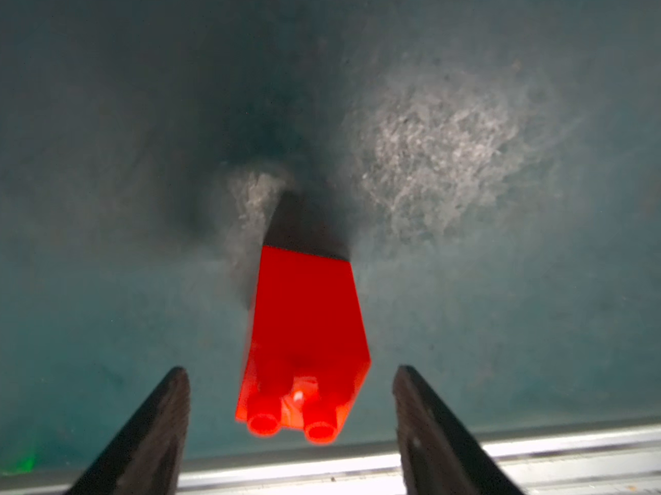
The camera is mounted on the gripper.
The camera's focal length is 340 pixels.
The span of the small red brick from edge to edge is 3 centimetres.
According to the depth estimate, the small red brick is 9 centimetres from the camera.
